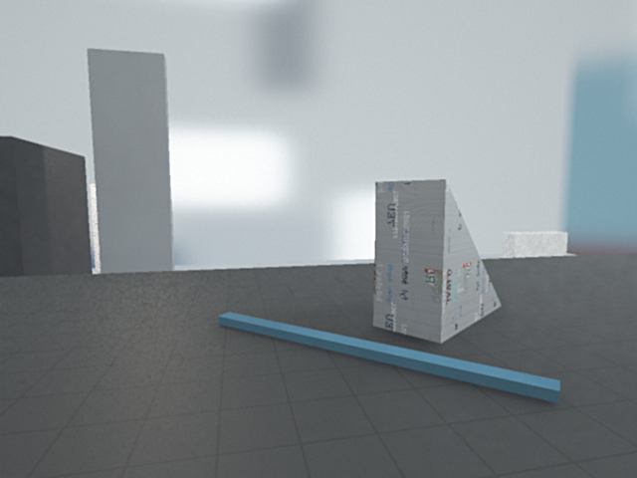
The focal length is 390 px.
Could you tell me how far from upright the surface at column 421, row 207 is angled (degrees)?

0 deg.

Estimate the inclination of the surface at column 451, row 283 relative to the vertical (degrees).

0 deg.

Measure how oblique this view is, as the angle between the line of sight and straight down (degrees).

84 deg.

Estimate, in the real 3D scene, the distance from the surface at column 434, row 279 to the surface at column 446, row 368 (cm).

8.7 cm.

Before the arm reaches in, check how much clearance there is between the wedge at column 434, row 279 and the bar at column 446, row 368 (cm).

4.8 cm.

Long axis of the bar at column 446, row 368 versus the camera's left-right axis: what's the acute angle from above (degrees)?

32 deg.

